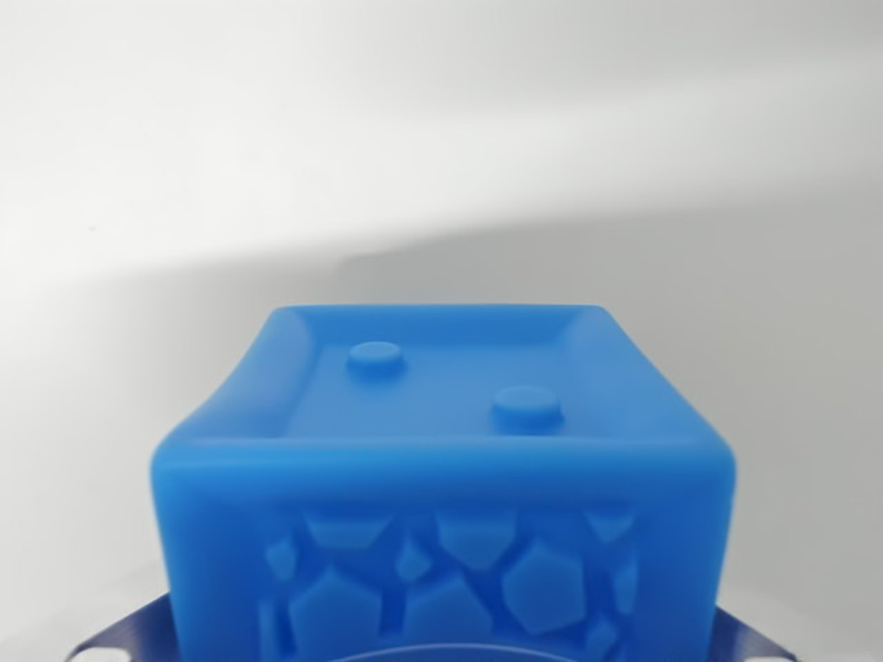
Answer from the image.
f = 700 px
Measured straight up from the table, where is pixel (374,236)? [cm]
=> 0.0 centimeters
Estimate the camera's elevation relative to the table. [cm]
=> 13.2 centimeters
